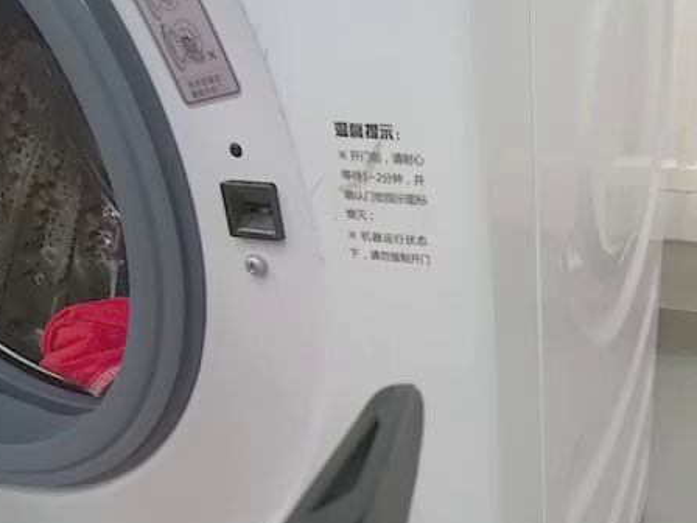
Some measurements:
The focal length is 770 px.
What's the 3D distance the point at (22, 354) to the point at (35, 100)? Answer: 249 mm.
Which one is closer to the lens, the point at (35, 100) or the point at (279, 379), in this image? Answer: The point at (279, 379).
please estimate depth for the point at (559, 305) Answer: 311 mm.
What is the direct line distance between the point at (559, 305) and the point at (227, 147)? Answer: 142 mm.
Answer this for the image: the point at (227, 147) closer to the camera than the point at (515, 7)? Answer yes or no. Answer: No.
